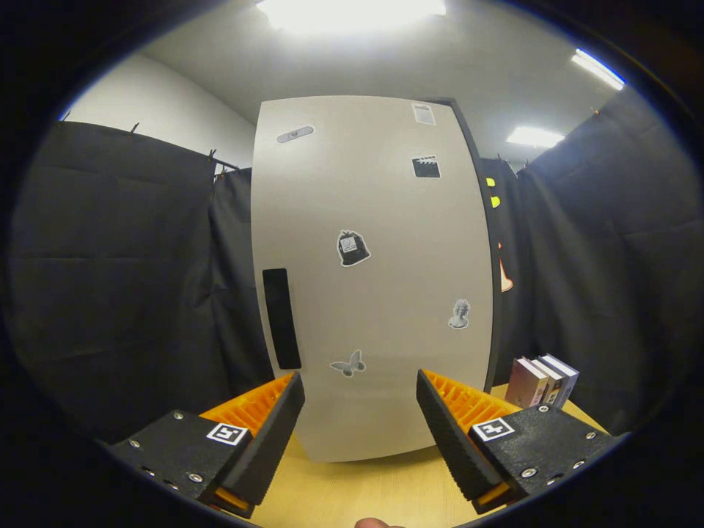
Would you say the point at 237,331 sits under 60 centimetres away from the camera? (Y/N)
N

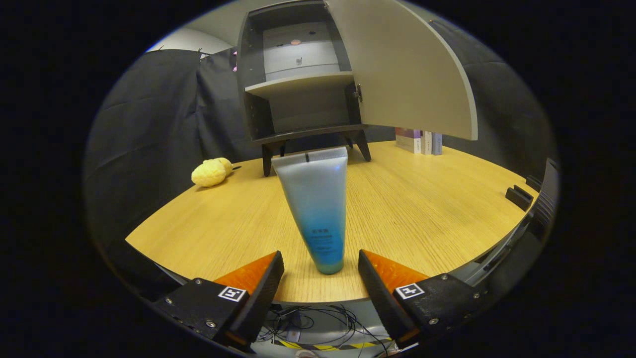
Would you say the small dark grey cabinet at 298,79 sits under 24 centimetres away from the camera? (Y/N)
N

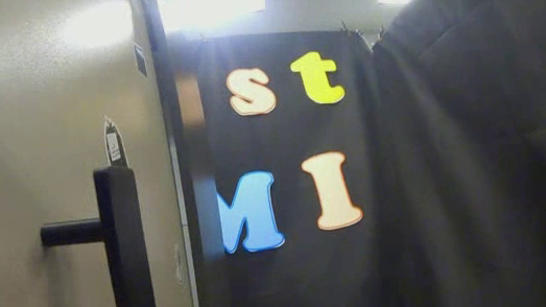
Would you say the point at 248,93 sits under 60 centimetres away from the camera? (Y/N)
N

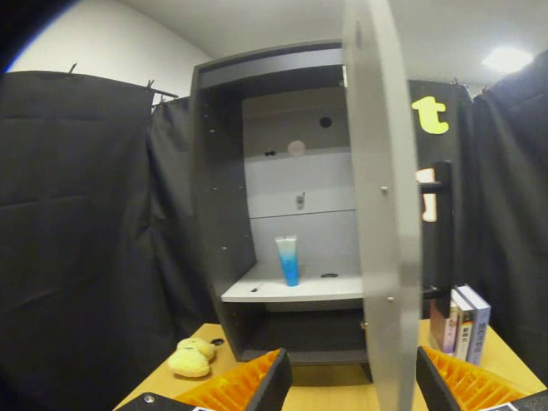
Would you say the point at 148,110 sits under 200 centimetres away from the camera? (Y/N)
Y

